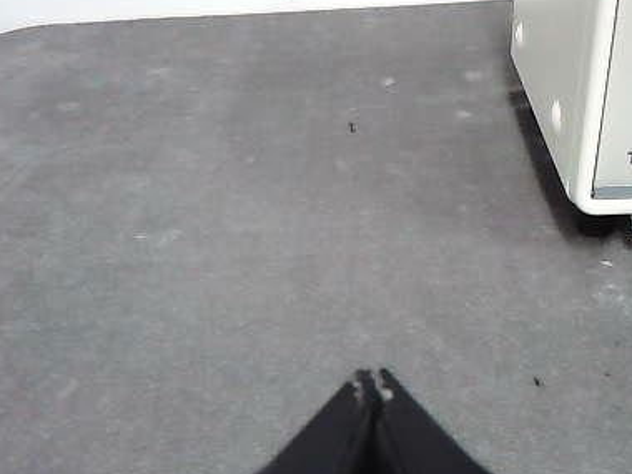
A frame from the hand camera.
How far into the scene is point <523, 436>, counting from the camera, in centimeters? 27.0 cm.
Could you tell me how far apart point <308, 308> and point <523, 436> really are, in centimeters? 11.7 cm.
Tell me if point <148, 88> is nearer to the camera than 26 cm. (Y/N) N.
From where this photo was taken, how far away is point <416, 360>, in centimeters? 30.9 cm.
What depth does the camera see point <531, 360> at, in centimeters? 30.2 cm.
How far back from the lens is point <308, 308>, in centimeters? 34.6 cm.
